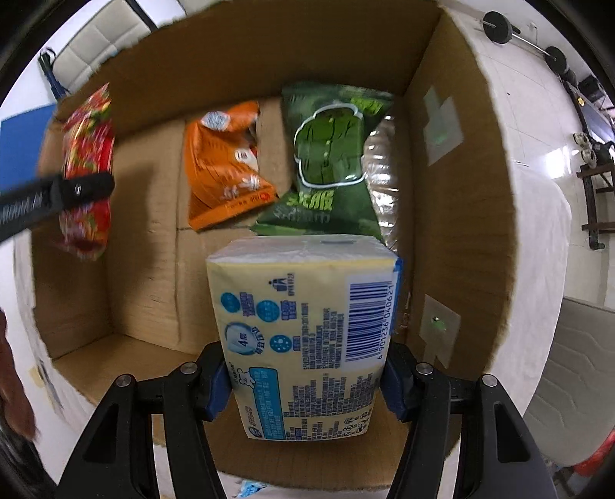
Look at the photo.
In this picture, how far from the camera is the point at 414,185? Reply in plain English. 16.4 centimetres, roughly.
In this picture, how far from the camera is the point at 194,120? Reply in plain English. 18.0 centimetres, roughly.
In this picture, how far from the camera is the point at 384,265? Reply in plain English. 7.4 centimetres, roughly.
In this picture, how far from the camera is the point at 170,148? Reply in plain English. 18.2 centimetres, roughly.
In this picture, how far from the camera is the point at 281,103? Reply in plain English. 16.8 centimetres, roughly.
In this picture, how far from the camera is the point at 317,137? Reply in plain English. 15.0 centimetres, roughly.
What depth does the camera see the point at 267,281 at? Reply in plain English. Roughly 7.3 centimetres from the viewpoint.
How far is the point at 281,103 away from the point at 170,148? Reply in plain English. About 11.4 centimetres.
